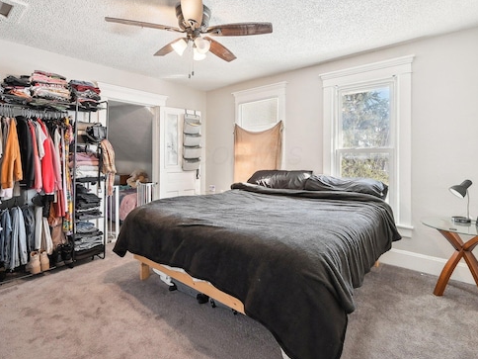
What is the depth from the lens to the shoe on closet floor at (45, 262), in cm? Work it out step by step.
Edges: (44, 251), (45, 271)
Actual size parallel to the image plane ≈ 19.7 cm
Size in the image = √((45 − 44)² + (271 − 251)²) = 20 px
Focal length ≈ 270 px
Distance from the camera = focal length × actual size ÷ size in the image = 270 × 19.7 ÷ 20 = 265.9 cm
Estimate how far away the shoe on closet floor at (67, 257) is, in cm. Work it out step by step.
Edges: (67, 242), (69, 268)
Actual size parallel to the image plane ≈ 26.2 cm
Size in the image = √((69 − 67)² + (268 − 242)²) = 26 px
Distance from the camera = focal length × actual size ÷ size in the image = 270 × 26.2 ÷ 26 = 272.1 cm
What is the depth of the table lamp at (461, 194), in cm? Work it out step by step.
Edges: (465, 179), (464, 224)
Actual size parallel to the image plane ≈ 37.3 cm
Size in the image = √((465 − 464)² + (224 − 179)²) = 45 px
Distance from the camera = focal length × actual size ÷ size in the image = 270 × 37.3 ÷ 45 = 223.8 cm
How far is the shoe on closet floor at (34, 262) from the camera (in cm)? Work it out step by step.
Edges: (32, 251), (34, 274)
Actual size parallel to the image plane ≈ 22.3 cm
Size in the image = √((34 − 32)² + (274 − 251)²) = 23 px
Distance from the camera = focal length × actual size ÷ size in the image = 270 × 22.3 ÷ 23 = 261.8 cm
